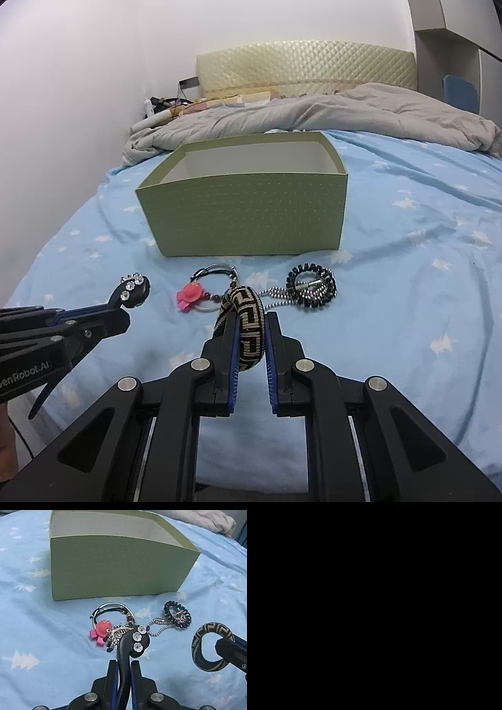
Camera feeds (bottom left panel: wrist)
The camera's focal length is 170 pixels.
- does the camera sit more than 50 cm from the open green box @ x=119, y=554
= no
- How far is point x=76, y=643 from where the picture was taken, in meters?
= 0.211
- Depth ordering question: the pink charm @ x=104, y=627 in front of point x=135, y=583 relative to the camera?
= yes
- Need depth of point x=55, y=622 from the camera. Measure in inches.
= 8.8
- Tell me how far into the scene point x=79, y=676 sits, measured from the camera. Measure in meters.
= 0.180
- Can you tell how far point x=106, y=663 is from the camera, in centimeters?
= 20.2
